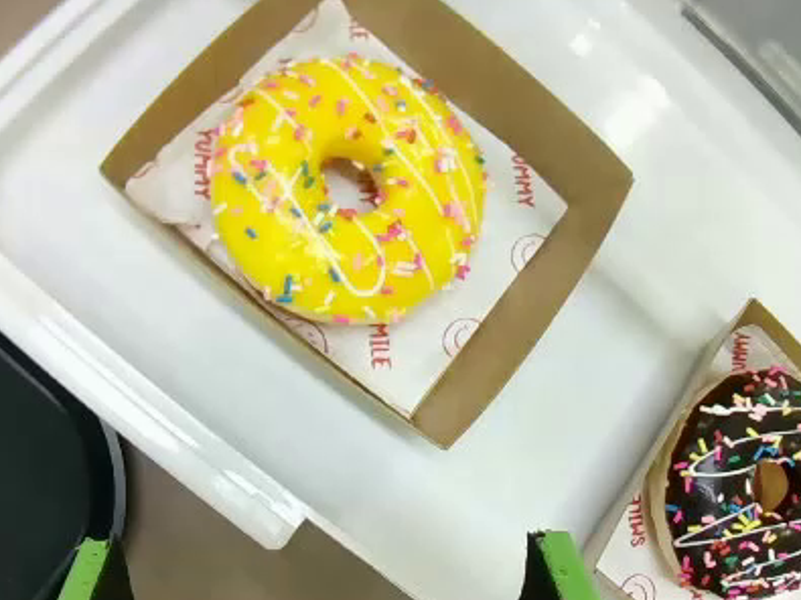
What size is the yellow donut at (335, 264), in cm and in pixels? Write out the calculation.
Actual size ≈ 9.0 cm
Edge pixels: (211, 189), (483, 189)
Size in pixels = 483 - 211 = 272 px
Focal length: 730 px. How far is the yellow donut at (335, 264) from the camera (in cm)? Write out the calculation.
Distance from the camera = focal length · actual size / size in pixels = 730 · 9.0 / 272 = 24.2 cm
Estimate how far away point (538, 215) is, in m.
0.28
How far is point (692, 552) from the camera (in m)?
0.24
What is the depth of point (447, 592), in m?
0.24
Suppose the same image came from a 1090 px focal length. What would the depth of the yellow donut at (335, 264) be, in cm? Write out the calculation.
Distance from the camera = focal length · actual size / size in pixels = 1090 · 9.0 / 272 = 36.1 cm
